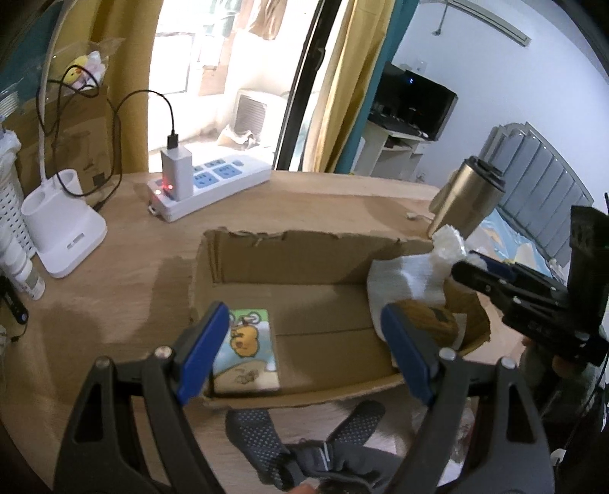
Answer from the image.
1. Point to the tabletop. If something is missing from the image, reply none.
(114,274)
2. Depth check: which is nearer the camera, the cartoon-printed tissue pack or point (114,182)? If something is missing from the image, reply none.
cartoon-printed tissue pack
3. Between point (373,224) and point (340,353), how far is it, in cm? Number only.
22.4
4. How far into the scene is the cardboard box at (289,247), counting from the camera, in cm? Number only. If something is missing from the image, reply none.
19.8
